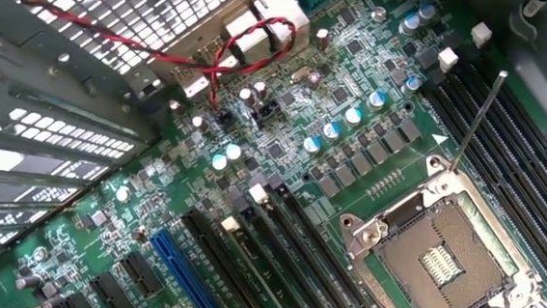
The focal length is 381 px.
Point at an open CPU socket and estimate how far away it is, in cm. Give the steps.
Pixel: (451, 268)
Opposite edges: (405, 295), (504, 227)
Size in pixels = √((504 − 405)² + (295 − 227)²) = 120 px
Actual size ≈ 6.5 cm
Distance from the camera = focal length × actual size ÷ size in pixels = 381 × 6.5 ÷ 120 = 20.6 cm
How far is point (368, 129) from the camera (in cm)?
20.6
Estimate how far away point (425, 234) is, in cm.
20.4
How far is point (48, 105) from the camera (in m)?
0.124
